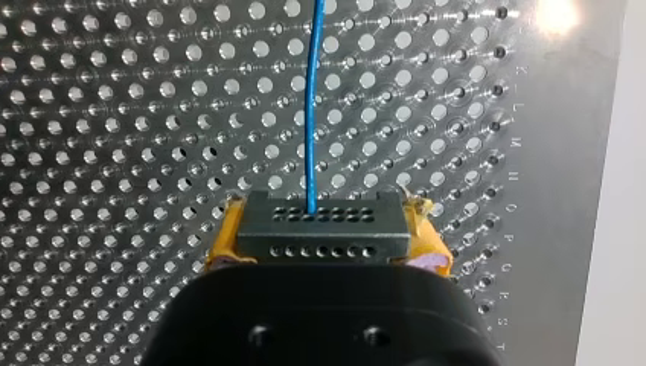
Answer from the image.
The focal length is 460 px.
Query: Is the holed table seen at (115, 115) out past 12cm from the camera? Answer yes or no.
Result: Yes.
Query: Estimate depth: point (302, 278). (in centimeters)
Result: 8
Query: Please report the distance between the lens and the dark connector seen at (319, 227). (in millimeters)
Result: 113
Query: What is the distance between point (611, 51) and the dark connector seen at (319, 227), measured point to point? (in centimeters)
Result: 24
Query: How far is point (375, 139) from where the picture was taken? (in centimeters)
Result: 29
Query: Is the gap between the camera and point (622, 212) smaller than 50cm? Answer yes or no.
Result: Yes.
